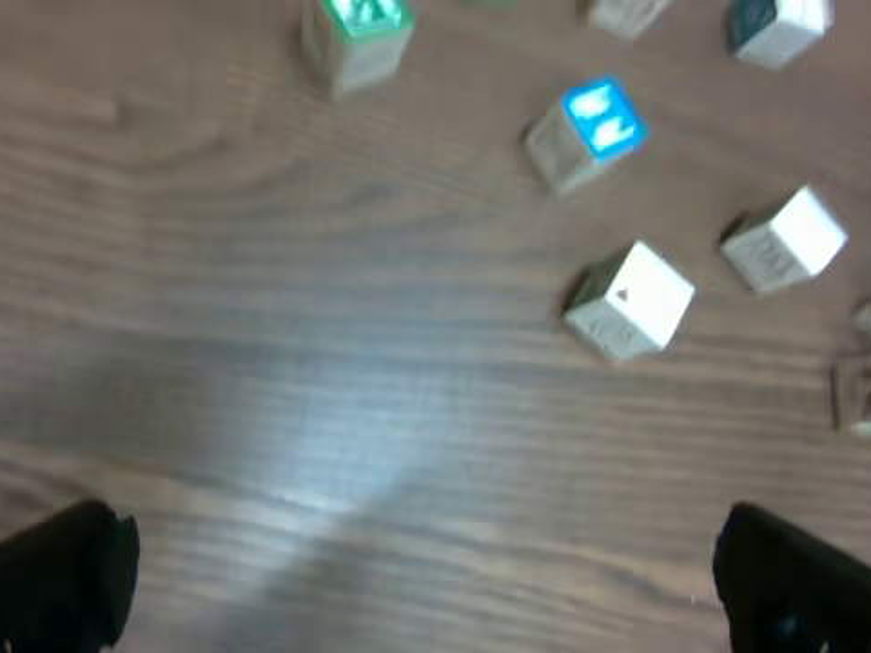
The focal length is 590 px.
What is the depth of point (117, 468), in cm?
18.2
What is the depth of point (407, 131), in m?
0.24
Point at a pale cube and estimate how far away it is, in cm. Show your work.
Position in the image: (632, 300)
Endpoints: (597, 347), (665, 262)
Size in pixels = √((665 - 597)² + (347 - 262)²) = 109 px
Actual size ≈ 4.2 cm
Depth = focal length · actual size / size in pixels = 590 · 4.2 / 109 = 22.7 cm
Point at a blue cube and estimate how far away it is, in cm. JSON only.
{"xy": [587, 131], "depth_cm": 23.1}
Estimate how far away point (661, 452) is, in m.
0.24
